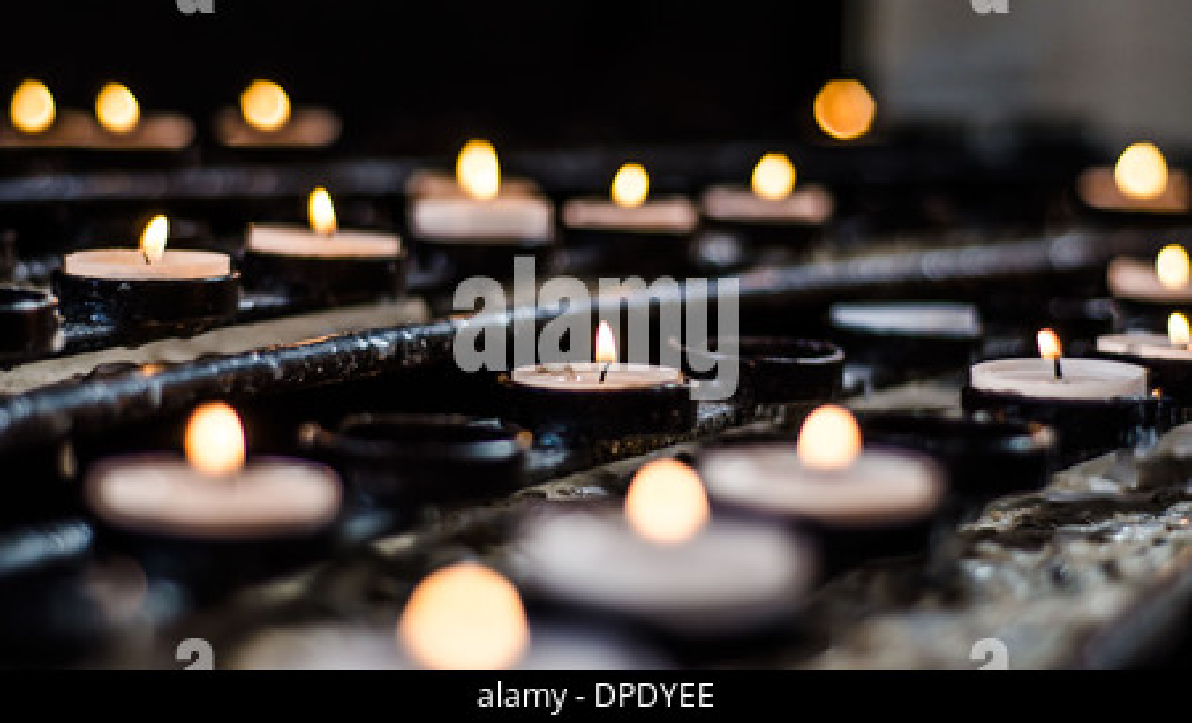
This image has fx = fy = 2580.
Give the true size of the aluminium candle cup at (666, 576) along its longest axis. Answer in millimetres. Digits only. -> 38
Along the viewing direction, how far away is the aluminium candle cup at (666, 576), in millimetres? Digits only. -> 329
